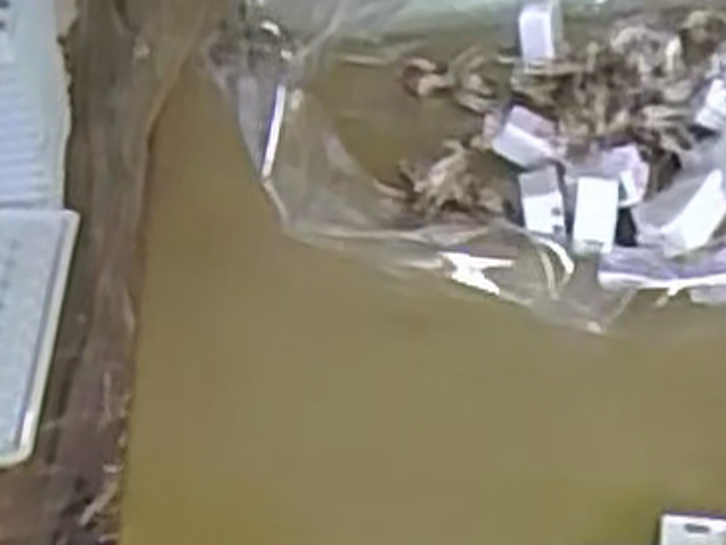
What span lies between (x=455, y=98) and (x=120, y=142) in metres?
0.13

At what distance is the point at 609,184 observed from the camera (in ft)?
1.58

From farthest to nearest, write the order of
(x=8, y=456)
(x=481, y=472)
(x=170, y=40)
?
1. (x=170, y=40)
2. (x=8, y=456)
3. (x=481, y=472)

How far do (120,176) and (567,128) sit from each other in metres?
0.18

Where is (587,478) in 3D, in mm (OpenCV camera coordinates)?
(63, 58, 409)

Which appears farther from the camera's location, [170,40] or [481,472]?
[170,40]

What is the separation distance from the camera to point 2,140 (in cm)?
54.3

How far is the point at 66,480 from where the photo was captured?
1.549 ft

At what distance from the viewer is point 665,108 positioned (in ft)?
1.65

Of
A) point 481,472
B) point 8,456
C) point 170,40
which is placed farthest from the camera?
point 170,40

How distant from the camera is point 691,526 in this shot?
39.2 cm

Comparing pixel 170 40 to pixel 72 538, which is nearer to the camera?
pixel 72 538

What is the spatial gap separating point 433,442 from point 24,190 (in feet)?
0.67

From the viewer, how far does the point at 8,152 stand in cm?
54.2

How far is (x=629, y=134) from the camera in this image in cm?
50.0

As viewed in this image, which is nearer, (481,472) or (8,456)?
(481,472)

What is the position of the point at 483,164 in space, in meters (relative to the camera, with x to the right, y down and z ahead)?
(0.042, -0.037, 0.510)

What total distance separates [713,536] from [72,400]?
0.23m

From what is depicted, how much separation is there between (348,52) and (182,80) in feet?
0.22

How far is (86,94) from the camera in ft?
2.08

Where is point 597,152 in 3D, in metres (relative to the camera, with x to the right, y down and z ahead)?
(0.078, -0.040, 0.486)

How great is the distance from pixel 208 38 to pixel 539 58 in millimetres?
131

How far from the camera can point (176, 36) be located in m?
0.62
